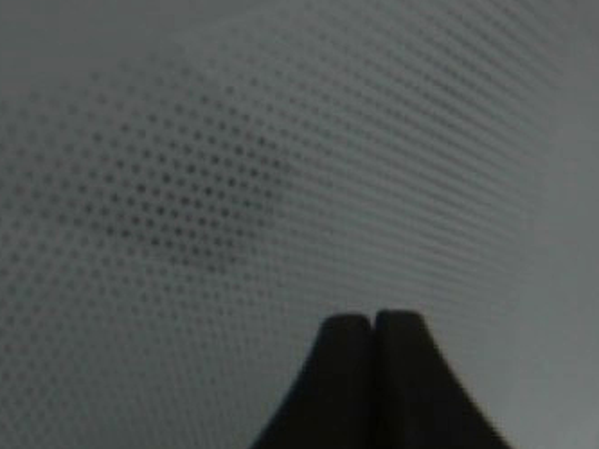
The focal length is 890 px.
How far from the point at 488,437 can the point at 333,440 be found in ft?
0.050

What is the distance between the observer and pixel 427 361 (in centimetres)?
10.3

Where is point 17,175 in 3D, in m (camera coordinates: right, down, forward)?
(-0.036, -0.007, 0.118)

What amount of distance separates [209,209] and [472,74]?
2.09 inches

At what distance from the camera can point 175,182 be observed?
0.432 feet

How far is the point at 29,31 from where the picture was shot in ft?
0.357

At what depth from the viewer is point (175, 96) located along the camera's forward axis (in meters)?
0.124

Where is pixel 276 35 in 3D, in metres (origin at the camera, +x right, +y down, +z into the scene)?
(-0.003, -0.027, 0.127)

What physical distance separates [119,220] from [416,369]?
0.170 ft

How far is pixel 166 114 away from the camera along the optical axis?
0.125 meters

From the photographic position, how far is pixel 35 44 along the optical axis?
11.0 cm

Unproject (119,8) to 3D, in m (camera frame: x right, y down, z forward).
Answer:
(-0.022, -0.027, 0.113)

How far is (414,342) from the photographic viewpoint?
0.354 ft

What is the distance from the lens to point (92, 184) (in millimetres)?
124

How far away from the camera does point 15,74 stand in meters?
0.111
